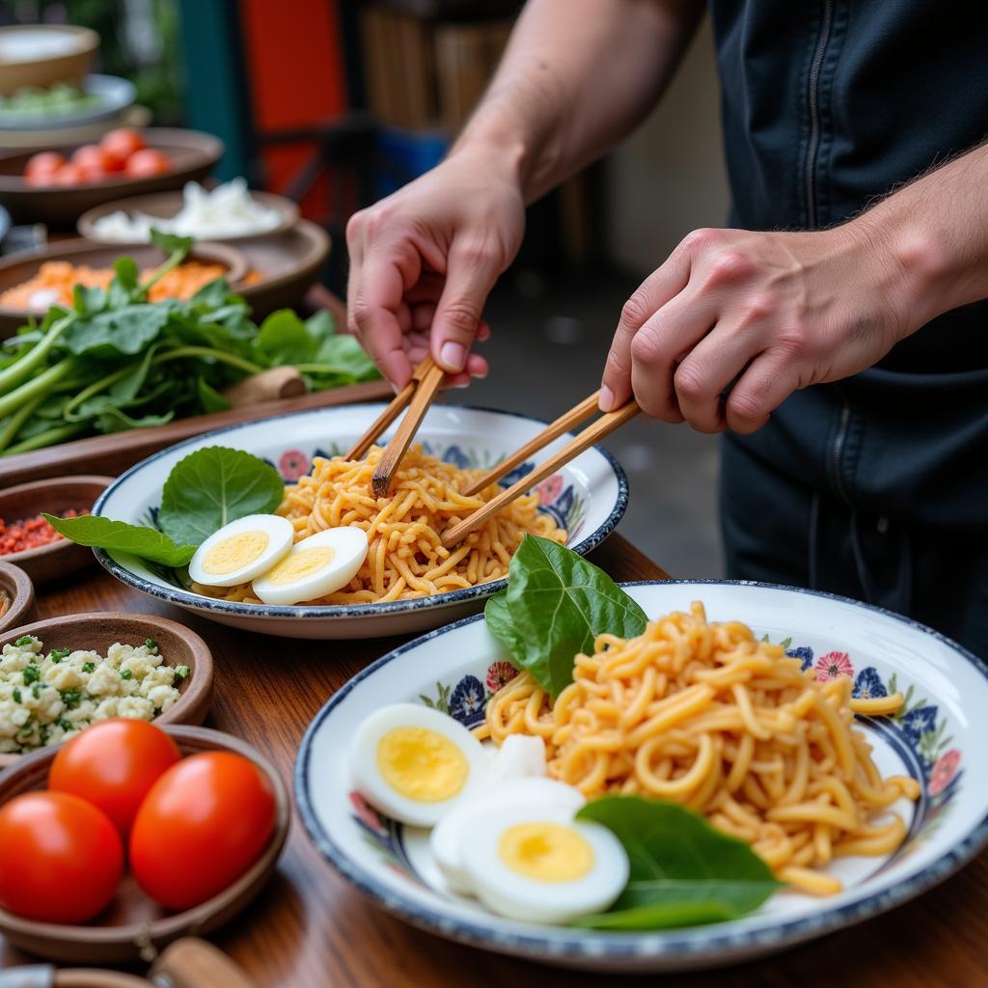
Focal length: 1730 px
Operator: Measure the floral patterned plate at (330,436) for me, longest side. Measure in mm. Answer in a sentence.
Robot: The object referred to as the floral patterned plate at (330,436) is roughly 281 mm long.
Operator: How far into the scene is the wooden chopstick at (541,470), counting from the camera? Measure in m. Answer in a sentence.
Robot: The wooden chopstick at (541,470) has a depth from the camera of 0.858 m.
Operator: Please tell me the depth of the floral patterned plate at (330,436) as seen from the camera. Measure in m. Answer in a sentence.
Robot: The distance from the camera to the floral patterned plate at (330,436) is 0.980 m.
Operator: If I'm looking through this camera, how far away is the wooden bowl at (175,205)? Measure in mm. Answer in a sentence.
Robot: The depth of the wooden bowl at (175,205) is 1565 mm.
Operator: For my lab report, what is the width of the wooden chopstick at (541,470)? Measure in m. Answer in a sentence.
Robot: The real width of the wooden chopstick at (541,470) is roughly 0.007 m.
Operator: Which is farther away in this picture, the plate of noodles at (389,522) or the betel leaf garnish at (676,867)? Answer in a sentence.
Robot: Comparing the betel leaf garnish at (676,867) and the plate of noodles at (389,522), the more distant object is the plate of noodles.
